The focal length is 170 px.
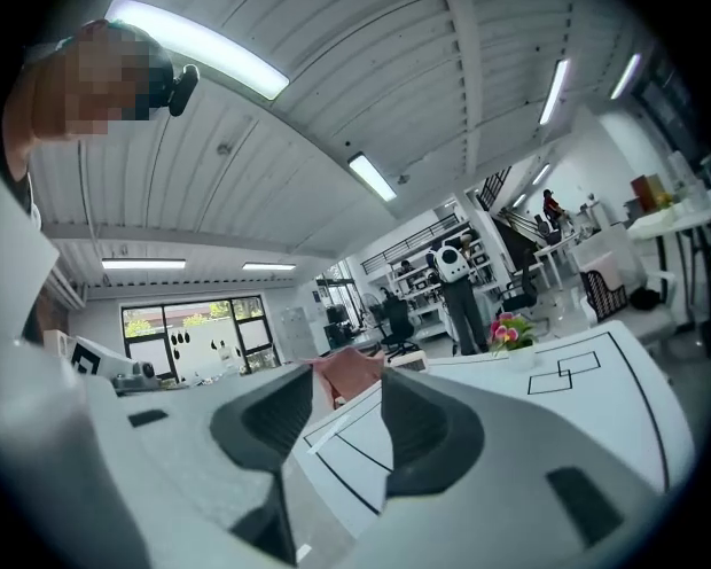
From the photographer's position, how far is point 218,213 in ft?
5.916

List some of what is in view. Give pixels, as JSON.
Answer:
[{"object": "table", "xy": [599, 407]}]

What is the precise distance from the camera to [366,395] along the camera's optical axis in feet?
1.859

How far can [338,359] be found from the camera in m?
1.348

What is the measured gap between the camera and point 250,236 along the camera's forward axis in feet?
8.362

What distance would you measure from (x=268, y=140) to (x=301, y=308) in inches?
157.79

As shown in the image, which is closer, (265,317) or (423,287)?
(423,287)

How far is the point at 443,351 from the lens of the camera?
2.365m

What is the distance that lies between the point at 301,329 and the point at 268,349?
1038mm

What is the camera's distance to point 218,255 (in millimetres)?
2569

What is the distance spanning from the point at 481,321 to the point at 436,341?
120.3 cm

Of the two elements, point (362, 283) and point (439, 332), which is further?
point (362, 283)

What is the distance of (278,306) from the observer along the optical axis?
4419 millimetres

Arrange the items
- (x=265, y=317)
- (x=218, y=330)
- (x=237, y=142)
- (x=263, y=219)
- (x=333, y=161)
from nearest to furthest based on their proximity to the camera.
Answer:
(x=237, y=142), (x=333, y=161), (x=263, y=219), (x=218, y=330), (x=265, y=317)

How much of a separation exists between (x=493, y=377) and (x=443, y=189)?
395.6 centimetres

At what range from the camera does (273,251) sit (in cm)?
295.6

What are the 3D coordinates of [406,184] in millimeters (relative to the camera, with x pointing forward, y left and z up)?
(2805, -926, 1803)

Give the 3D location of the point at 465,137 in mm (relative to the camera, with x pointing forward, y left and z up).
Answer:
(1950, -1718, 2279)
